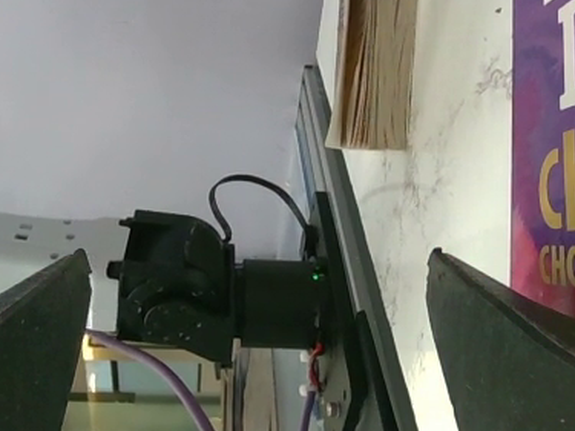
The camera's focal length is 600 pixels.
The point at (x=282, y=249) or the point at (x=330, y=192), farther from camera? the point at (x=282, y=249)
Answer this for the image: the point at (x=318, y=143) closer to the camera than the point at (x=83, y=413)? Answer yes or no. yes
20 centimeters — is the point at (x=279, y=302) closer than that to the camera? Answer yes or no. no
quick q: the point at (x=48, y=101) farther from cam than the point at (x=166, y=315)? Answer yes or no. yes
The point at (x=83, y=413) is how far from the point at (x=318, y=143)? Report lengths in cm. A rough figure will do. 418 centimeters
